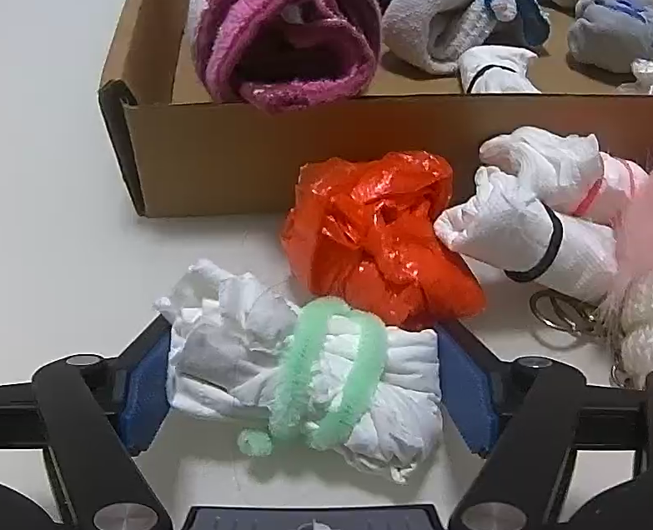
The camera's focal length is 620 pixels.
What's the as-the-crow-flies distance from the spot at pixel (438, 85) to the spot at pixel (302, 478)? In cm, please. Roughly 18.9 cm.
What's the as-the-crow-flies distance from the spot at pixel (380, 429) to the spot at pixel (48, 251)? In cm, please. Roughly 12.9 cm.
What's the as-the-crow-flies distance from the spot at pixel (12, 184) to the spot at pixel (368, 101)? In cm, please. Roughly 14.4 cm.
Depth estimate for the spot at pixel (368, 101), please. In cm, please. Roughly 17.9 cm.
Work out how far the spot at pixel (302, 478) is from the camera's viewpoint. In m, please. Roughly 0.148 m.
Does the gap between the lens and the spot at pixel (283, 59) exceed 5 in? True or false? True.
